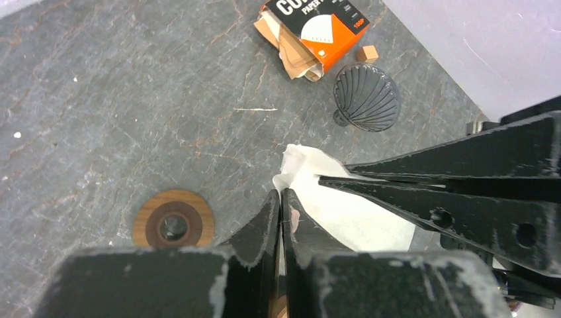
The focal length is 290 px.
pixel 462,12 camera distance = 0.532 meters
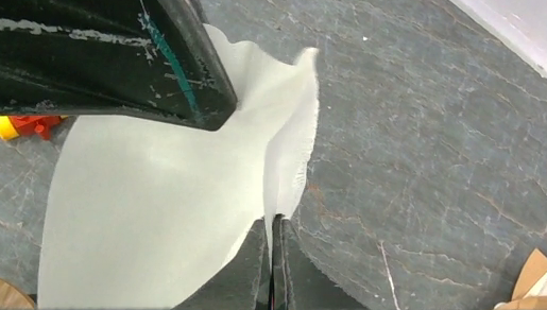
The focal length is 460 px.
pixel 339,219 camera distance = 0.417 meters
